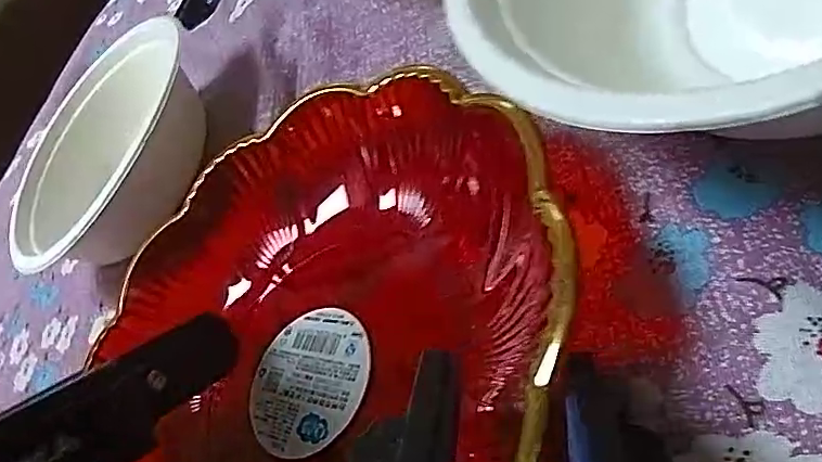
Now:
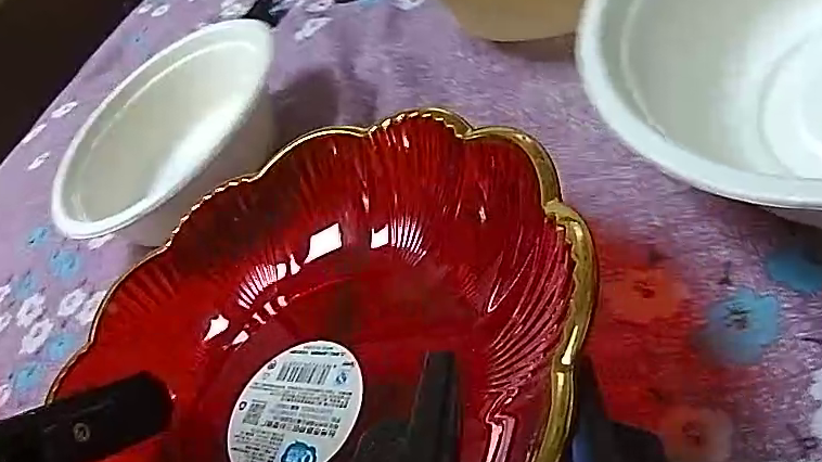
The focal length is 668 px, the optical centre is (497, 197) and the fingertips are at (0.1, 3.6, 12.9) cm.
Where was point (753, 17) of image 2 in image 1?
out of view
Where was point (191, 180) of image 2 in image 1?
[111, 200]
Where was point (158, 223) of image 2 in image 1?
[108, 241]
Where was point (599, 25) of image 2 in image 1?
out of view
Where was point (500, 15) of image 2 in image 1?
out of view
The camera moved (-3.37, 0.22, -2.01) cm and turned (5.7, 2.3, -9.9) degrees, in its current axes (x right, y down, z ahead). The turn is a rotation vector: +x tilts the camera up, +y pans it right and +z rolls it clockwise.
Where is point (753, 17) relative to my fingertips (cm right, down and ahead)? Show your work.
Same point in image 1: out of view, so can't triangulate
Depth ≈ 20.8 cm
Right of the camera ≈ 8.7 cm
Down from the camera ≈ -6.1 cm
Offset = (right, down, depth) - fingertips = (8.7, -6.1, 20.8) - (0.1, 3.6, 12.9) = (8.6, -9.7, 7.9) cm
Between the fingers? no
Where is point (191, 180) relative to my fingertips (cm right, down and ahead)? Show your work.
Same point in image 1: (111, 200)
Lens distortion: too large to triangulate
Depth ≈ 22.9 cm
Right of the camera ≈ -11.3 cm
Down from the camera ≈ -0.6 cm
Offset = (right, down, depth) - fingertips = (-11.3, -0.6, 22.9) - (0.1, 3.6, 12.9) = (-11.4, -4.2, 10.0) cm
Between the fingers? no
